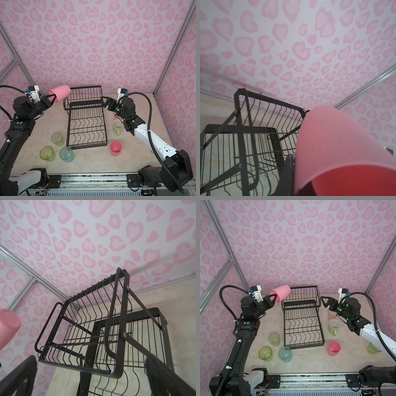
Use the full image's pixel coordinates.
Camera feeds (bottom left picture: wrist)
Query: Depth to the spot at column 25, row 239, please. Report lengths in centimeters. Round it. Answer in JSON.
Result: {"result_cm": 53}
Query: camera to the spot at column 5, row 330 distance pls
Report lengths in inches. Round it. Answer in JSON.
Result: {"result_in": 9}
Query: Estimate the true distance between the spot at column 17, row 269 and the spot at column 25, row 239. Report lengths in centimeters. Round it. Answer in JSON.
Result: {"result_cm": 23}
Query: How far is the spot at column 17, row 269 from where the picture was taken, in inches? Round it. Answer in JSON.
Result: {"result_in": 26}
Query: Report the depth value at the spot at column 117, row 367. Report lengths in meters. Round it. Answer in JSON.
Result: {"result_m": 0.15}
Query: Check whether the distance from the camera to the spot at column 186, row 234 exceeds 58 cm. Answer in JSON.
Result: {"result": false}
